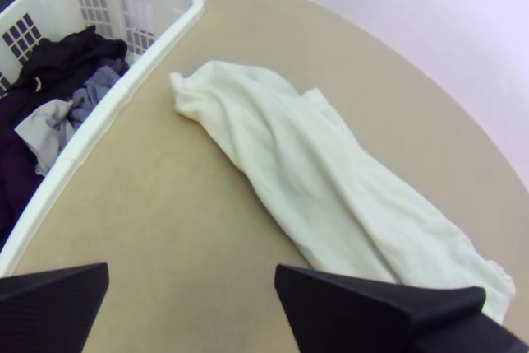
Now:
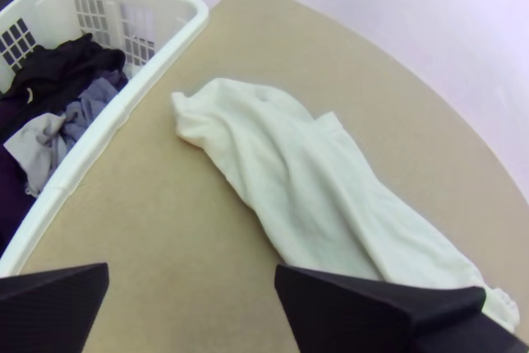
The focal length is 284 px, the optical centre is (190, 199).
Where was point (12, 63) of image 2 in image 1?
[19, 56]
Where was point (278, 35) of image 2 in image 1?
[269, 22]
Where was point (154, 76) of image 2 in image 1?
[154, 60]
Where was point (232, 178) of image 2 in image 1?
[224, 146]
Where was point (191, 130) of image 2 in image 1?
[188, 105]
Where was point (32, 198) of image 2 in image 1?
[42, 177]
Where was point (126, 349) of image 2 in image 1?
[130, 305]
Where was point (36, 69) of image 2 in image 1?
[44, 59]
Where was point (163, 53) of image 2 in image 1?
[162, 41]
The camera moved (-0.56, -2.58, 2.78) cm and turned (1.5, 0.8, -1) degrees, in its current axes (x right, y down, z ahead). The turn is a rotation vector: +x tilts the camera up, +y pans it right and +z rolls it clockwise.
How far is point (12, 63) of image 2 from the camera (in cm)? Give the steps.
Match in image 1: (19, 56)
Lens distortion: too large to triangulate
Depth by eye ≈ 45.8 cm
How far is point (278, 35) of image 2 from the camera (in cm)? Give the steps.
Match in image 1: (269, 22)
Lens distortion: too large to triangulate
Depth by eye ≈ 34.1 cm
